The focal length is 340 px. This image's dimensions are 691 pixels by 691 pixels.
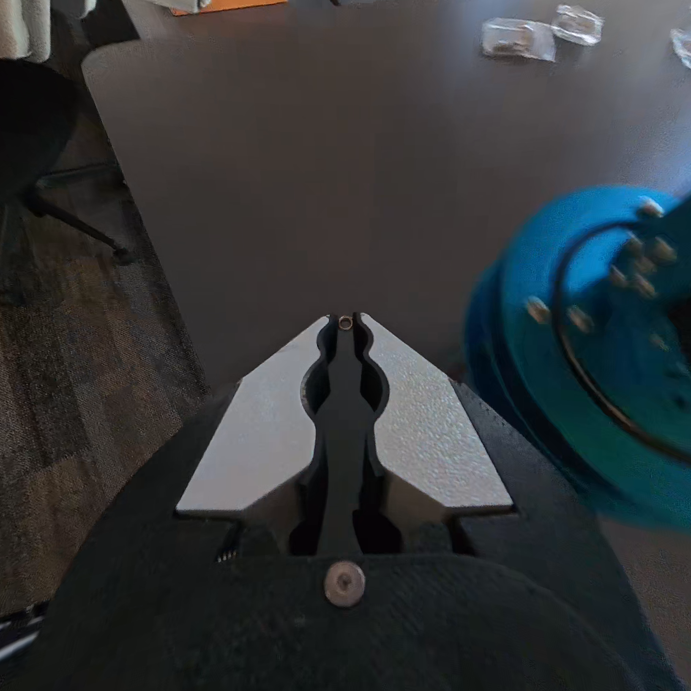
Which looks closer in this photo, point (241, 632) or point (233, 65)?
point (241, 632)

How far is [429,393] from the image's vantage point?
3.58 inches

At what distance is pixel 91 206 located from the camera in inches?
55.99

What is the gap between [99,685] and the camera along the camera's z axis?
0.136ft

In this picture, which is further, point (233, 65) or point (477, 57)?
point (477, 57)

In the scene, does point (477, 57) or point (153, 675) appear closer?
point (153, 675)

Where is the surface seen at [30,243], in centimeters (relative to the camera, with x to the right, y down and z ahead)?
(-121.8, -39.8, 134.1)

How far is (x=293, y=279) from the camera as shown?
0.19 metres

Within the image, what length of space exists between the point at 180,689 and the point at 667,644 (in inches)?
7.91

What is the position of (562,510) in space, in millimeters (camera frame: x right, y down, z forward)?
(41, 31, 63)

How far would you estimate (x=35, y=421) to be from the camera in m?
1.12

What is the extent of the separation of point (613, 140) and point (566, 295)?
0.797ft

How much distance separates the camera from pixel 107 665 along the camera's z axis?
43mm

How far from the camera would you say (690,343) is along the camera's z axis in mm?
86

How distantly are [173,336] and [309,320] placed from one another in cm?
123.8

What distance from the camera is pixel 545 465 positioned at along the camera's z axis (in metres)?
0.07

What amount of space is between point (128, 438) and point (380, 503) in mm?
1291
